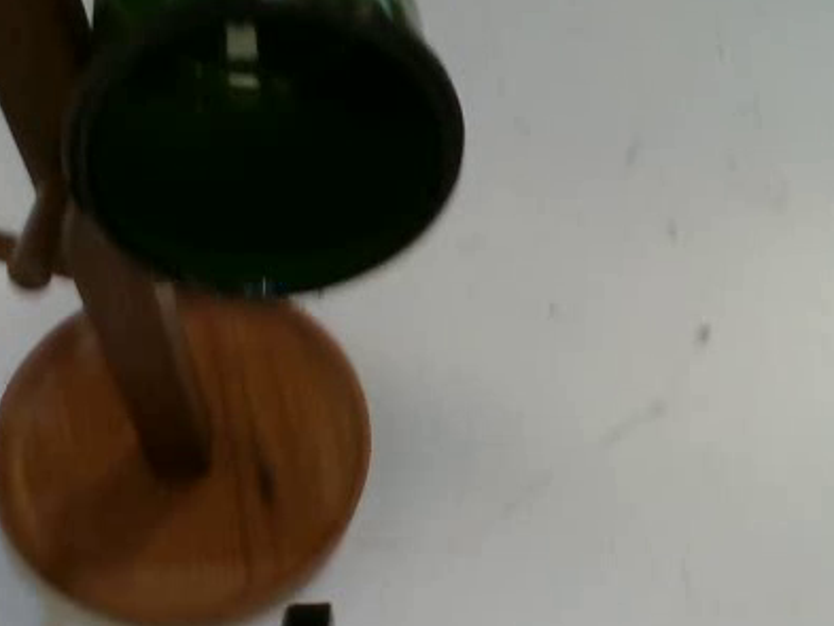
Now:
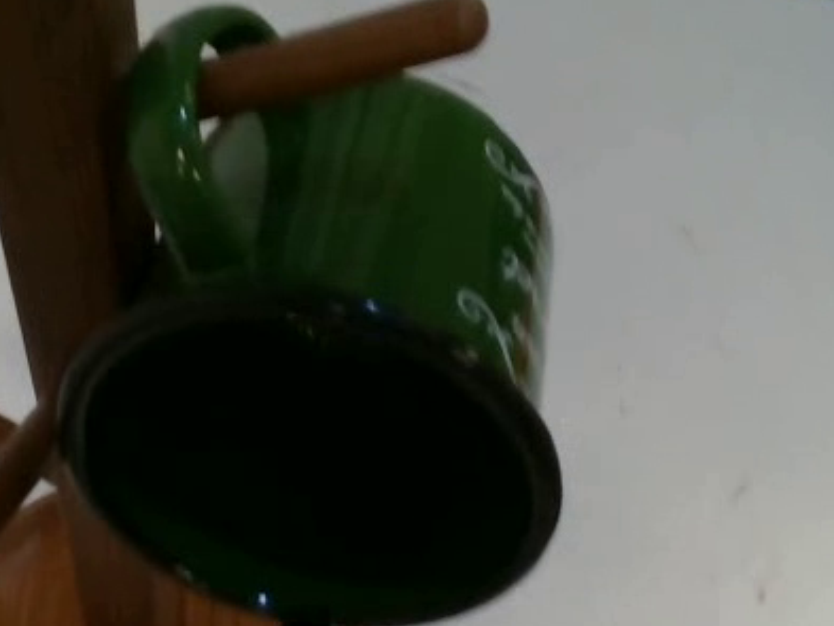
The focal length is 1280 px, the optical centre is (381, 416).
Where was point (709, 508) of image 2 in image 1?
[610, 178]
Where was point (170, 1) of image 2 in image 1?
out of view
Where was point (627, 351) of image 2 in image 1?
[503, 68]
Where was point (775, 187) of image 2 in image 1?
out of view
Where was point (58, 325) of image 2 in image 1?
[35, 113]
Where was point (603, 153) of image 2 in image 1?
out of view
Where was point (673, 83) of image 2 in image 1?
out of view
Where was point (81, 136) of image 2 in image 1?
out of view
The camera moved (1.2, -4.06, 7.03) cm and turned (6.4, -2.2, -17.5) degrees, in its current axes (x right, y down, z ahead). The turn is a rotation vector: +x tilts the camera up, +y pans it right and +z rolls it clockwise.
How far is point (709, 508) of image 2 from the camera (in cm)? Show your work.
Match in image 1: (610, 178)
Lens distortion: small
With the camera's turn undone = (610, 178) rotated by (-6.4, 2.2, 17.5) degrees = (697, 407)
Parallax in y = 407 − 508 = -101 px
Pixels from centre = 407 − 416 = -9 px
Depth = (focal length × move down − pixels from centre × move ahead) ÷ parallax = (1280 × (-4.06) − (-9) × 7.03) ÷ (-101) = (-5196.8 − (-63.27)) ÷ (-101) = -5133.53 ÷ (-101) = 50.8 cm
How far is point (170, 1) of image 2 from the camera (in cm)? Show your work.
Match in image 1: out of view, so can't triangulate
Depth ≈ 65.7 cm
